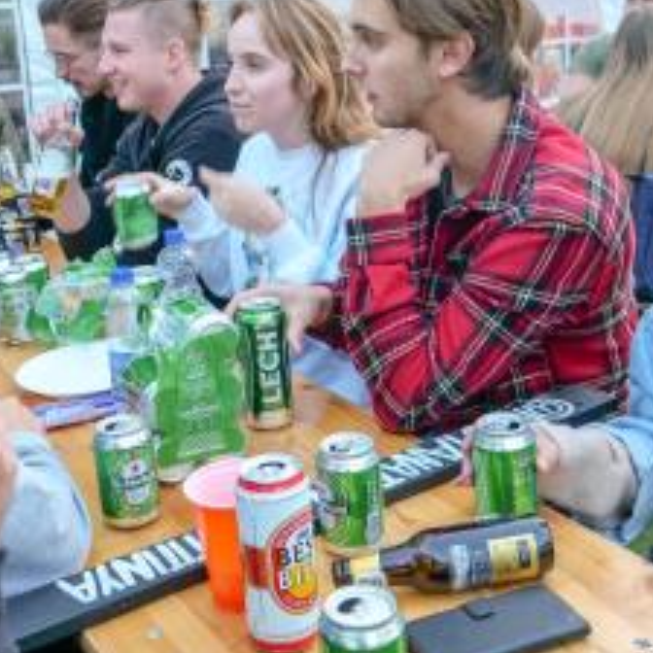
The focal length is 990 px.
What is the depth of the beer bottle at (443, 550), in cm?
145.2
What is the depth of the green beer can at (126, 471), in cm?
168.1
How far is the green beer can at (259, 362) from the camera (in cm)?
201.6
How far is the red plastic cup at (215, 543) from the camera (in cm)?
144.7
